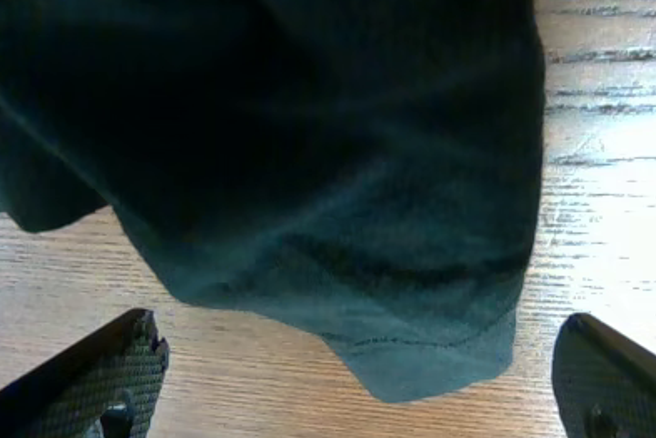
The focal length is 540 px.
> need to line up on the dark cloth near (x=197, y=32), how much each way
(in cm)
left by 2.3 cm, up by 5.3 cm
